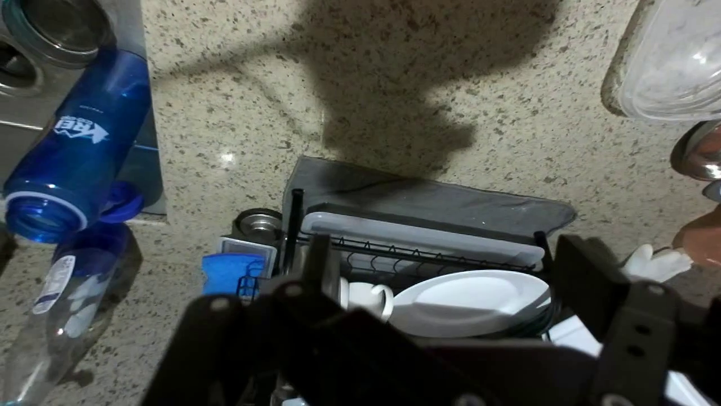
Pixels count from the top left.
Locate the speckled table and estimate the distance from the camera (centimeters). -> column 225, row 135, 50.1 cm
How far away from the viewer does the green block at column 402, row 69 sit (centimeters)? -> No green block visible.
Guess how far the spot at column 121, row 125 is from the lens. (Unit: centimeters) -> 48.0
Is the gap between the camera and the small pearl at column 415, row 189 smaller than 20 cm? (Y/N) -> Not visible.
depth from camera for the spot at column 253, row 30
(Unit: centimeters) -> 39.8
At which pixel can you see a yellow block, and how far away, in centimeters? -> No yellow block in this image.
